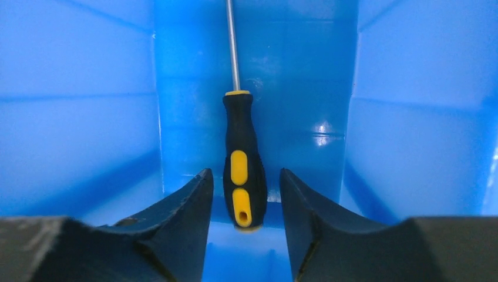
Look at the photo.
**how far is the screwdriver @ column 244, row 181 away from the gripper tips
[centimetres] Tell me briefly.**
Estimated at 0.6 centimeters.

